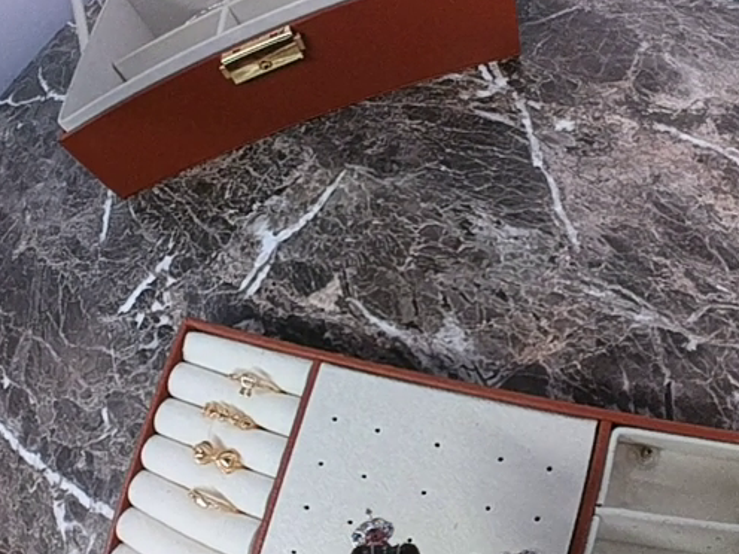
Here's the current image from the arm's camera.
From the viewpoint of this photo, the spot at (514, 322) is 17.3 cm away.
Between the spot at (383, 29) and the spot at (379, 511), the one that comes first in depth is the spot at (379, 511).
The direct distance between the spot at (379, 511) and the spot at (552, 29) works out to 24.0 cm.
From the camera, the spot at (552, 29) is more distant than the spot at (261, 422) by 7.4 cm.
The range from the camera to the spot at (90, 380) is 21.9 cm.
Seen from the camera, the spot at (721, 444) lies at a depth of 11.5 cm.
The estimated distance from the spot at (90, 380) to the spot at (261, 422) is 11.6 cm.
